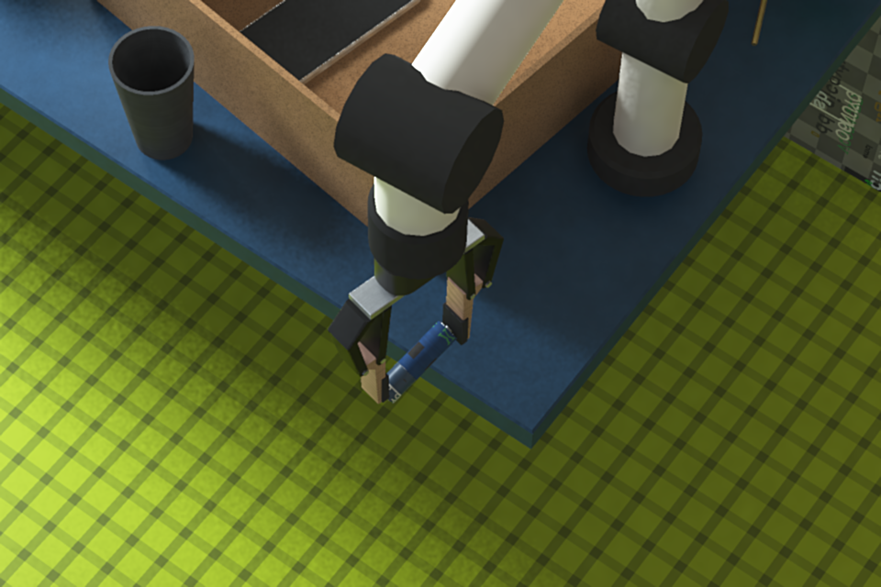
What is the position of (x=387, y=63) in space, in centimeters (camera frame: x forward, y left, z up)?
(137.6, 3.2, 13.9)

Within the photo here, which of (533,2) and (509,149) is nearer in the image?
(533,2)

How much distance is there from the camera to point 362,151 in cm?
137.2

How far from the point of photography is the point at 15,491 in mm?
2419

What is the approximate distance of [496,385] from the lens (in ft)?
5.922

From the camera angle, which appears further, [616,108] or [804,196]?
[804,196]

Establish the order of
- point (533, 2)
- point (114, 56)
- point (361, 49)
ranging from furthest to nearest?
point (361, 49) → point (114, 56) → point (533, 2)

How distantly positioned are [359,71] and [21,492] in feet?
2.353

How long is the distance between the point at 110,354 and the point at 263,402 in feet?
0.592

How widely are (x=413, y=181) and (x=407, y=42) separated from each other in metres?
0.629

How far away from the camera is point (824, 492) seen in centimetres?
242.6

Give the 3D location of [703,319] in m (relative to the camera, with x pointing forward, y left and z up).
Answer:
(2.534, -0.292, -0.029)

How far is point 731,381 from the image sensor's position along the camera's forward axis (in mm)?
2494

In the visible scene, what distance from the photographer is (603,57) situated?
190.3 cm

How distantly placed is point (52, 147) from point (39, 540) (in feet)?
1.643

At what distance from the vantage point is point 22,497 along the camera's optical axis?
95.08 inches

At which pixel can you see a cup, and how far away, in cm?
(155, 71), 189.0 cm

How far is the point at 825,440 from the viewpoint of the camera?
2.458 m
